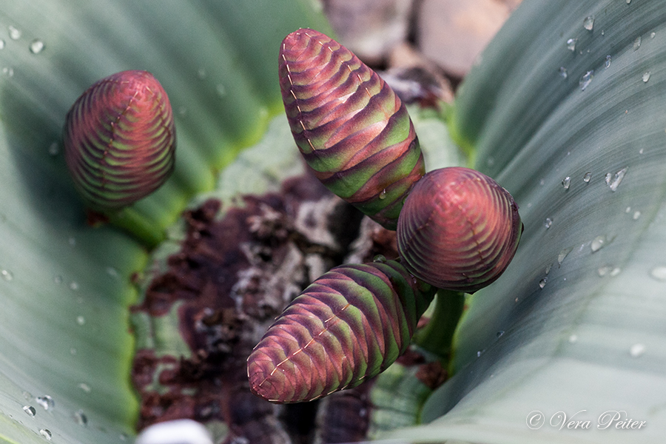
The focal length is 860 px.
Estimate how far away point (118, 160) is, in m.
0.23
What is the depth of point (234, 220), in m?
0.29
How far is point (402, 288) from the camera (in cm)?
20.9
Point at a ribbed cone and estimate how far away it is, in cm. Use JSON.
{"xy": [348, 125], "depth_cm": 20.3}
